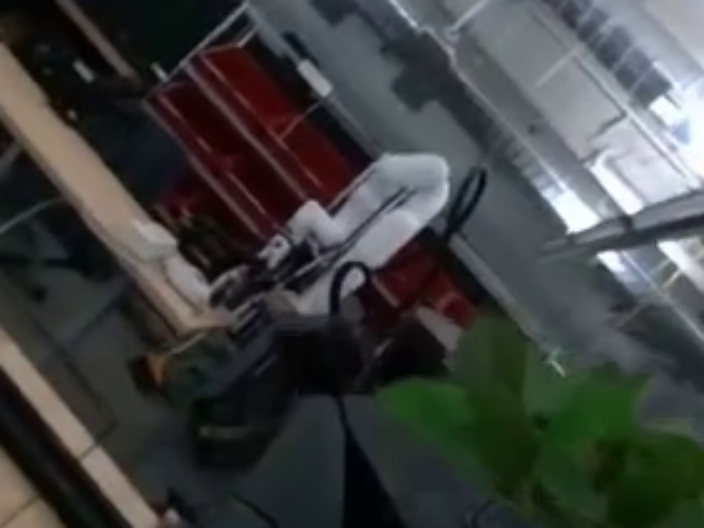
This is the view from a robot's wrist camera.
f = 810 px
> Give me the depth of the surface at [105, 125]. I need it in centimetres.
310.9 cm
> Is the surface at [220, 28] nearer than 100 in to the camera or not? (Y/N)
N
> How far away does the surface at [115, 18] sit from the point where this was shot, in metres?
4.483 m
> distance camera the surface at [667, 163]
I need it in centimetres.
428.5 cm
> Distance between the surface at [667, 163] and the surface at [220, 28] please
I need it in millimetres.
2482 mm
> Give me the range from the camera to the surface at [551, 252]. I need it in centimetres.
440.0 cm
